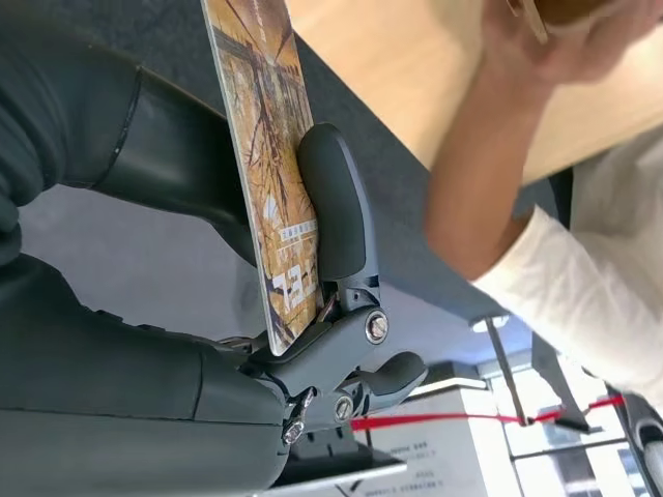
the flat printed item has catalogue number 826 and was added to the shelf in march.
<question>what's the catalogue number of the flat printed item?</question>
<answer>826</answer>
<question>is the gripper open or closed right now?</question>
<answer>it's closed around a flat printed item.</answer>
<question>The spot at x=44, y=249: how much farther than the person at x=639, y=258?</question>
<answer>Close to 1.151 m.</answer>
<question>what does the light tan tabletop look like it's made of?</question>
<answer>wood, or something wood-like</answer>
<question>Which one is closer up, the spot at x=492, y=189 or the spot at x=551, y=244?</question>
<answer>The spot at x=492, y=189, I think.</answer>
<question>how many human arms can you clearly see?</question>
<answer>just one</answer>
